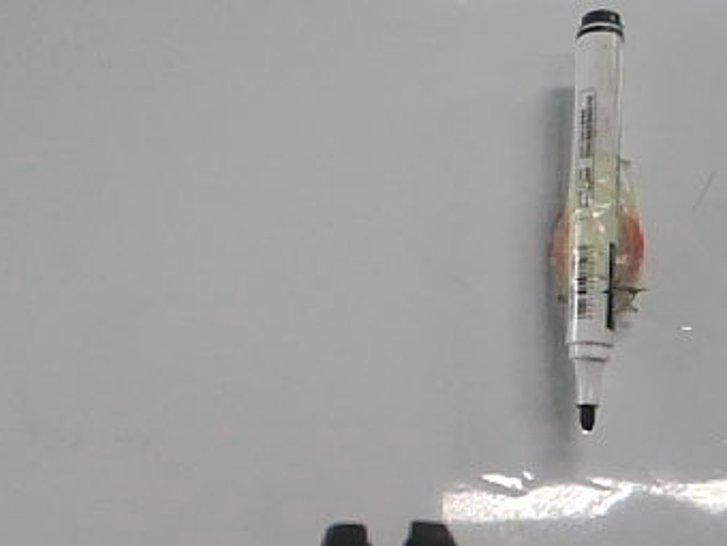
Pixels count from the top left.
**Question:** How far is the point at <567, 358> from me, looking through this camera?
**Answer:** I'd estimate 344 millimetres.

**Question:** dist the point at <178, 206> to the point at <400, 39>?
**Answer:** Roughly 99 millimetres in a straight line.

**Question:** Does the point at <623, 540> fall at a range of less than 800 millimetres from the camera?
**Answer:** Yes

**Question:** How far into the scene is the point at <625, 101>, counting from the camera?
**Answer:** Roughly 369 millimetres from the viewpoint.

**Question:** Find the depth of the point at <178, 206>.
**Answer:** That's 361 millimetres.

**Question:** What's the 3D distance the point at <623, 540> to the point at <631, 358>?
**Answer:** Looks like 58 millimetres.

